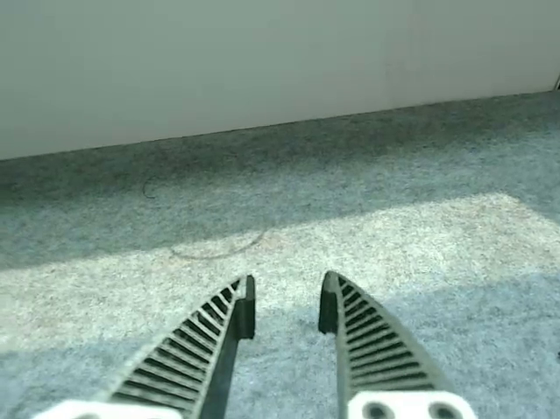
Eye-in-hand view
the surface at (265, 224) to the pale wall at (263, 61) straight line:
192 millimetres
range to the pale wall at (263, 61):
419 millimetres
more distant: the surface at (265, 224) or the surface at (263, 111):
the surface at (263, 111)
camera range to the surface at (200, 164):
410 millimetres
deeper of the surface at (188, 54) and the surface at (512, 365):
the surface at (188, 54)
closer: the surface at (167, 214) or the surface at (363, 142):
the surface at (167, 214)
straight-line distance the surface at (188, 54) to the surface at (167, 214):
171 millimetres
